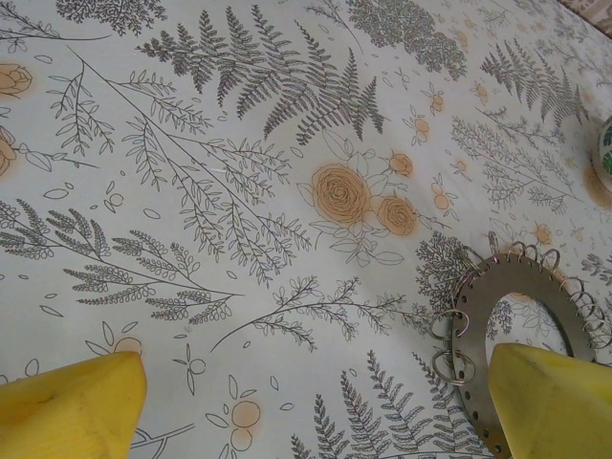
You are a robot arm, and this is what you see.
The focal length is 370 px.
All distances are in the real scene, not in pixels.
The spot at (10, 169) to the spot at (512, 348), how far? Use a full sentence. Taking depth into account, the spot at (10, 169) and the spot at (512, 348) are 19.6cm apart.
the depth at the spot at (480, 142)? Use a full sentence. In camera coordinates, the spot at (480, 142) has a depth of 30.1cm.
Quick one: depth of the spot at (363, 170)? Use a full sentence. The depth at the spot at (363, 170) is 23.9cm.
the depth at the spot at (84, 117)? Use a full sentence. From the viewpoint of this photo, the spot at (84, 117) is 17.7cm away.
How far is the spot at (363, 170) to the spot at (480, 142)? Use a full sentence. A string stretched from the spot at (363, 170) to the spot at (480, 142) would measure 12.6cm.
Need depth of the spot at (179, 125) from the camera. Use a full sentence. From the viewpoint of this photo, the spot at (179, 125) is 19.6cm away.
